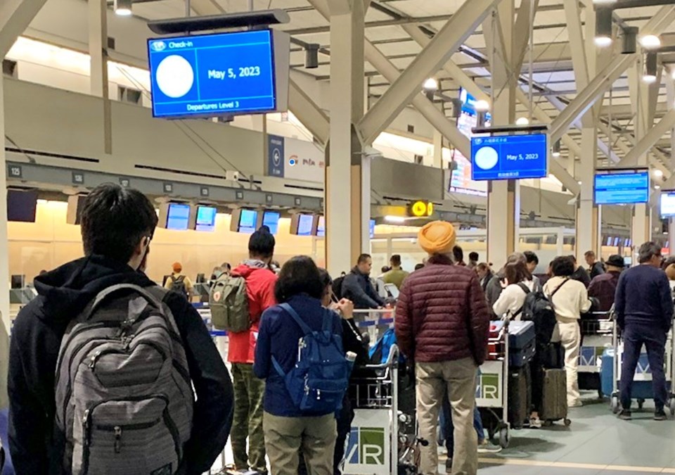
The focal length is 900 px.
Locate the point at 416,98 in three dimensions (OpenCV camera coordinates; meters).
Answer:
(1.50, -2.63, 17.14)

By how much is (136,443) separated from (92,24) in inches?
530

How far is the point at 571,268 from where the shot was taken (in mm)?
9570

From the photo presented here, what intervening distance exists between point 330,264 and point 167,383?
9.24 metres

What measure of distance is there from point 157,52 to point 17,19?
1.31m

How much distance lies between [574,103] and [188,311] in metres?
15.6

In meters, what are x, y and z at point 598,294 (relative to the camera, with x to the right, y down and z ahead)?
(3.09, 0.67, 10.66)

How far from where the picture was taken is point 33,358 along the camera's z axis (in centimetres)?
233

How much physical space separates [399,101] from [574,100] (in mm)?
6679

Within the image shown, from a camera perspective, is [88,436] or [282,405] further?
[282,405]

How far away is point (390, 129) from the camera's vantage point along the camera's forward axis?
27.2 meters

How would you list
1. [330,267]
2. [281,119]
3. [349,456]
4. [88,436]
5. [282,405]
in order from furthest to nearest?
[281,119] > [330,267] > [349,456] > [282,405] > [88,436]

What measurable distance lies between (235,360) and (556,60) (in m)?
18.3

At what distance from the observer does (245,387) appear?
19.7 feet

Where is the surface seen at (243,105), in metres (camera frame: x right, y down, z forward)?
(-0.85, -1.20, 8.19)

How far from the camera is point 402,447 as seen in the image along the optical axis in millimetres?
5852

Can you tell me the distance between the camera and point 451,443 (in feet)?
21.2

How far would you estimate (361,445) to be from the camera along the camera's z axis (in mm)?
5535

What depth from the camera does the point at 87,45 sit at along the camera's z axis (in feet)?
53.6

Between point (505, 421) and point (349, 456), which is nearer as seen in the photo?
point (349, 456)

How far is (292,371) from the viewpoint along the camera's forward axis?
14.7 feet

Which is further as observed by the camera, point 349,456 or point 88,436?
point 349,456

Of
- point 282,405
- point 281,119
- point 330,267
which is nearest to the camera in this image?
point 282,405
